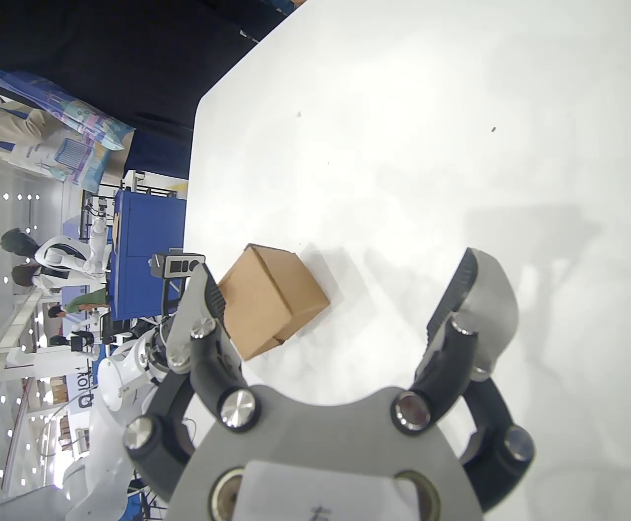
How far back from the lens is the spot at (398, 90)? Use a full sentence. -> Measured from the camera, the spot at (398, 90) is 23 centimetres away.
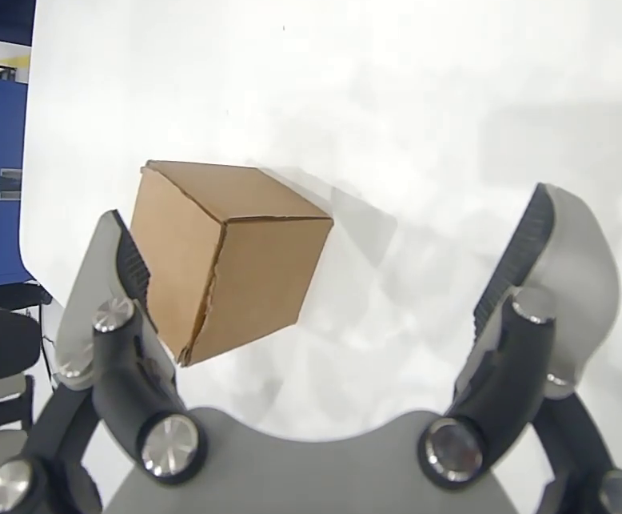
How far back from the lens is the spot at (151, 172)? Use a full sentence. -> Measured from the camera, the spot at (151, 172) is 20 centimetres away.
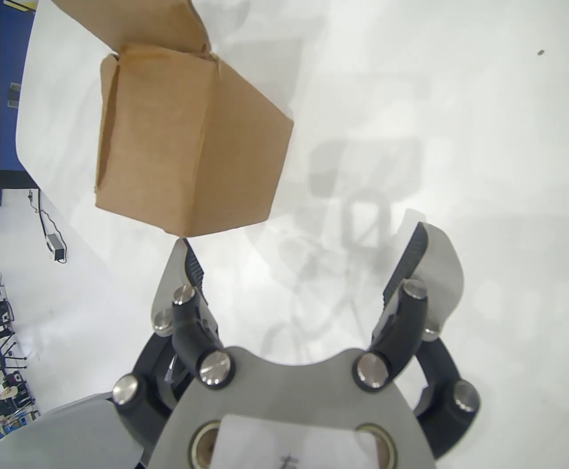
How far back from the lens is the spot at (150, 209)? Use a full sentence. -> Measured from the camera, the spot at (150, 209) is 10 centimetres away.
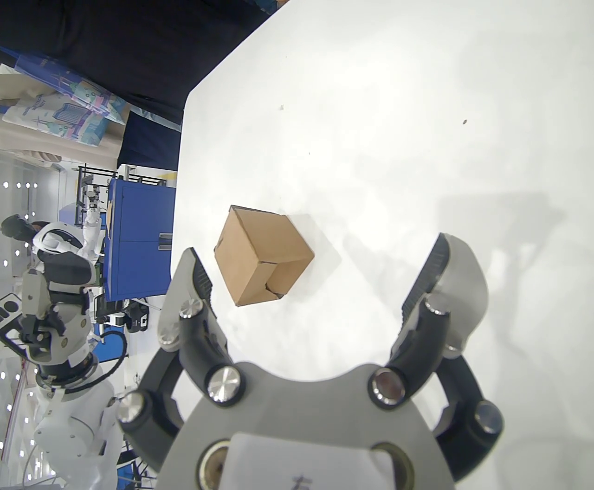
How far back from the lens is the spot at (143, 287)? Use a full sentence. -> Measured from the camera, the spot at (143, 287) is 115 centimetres away.
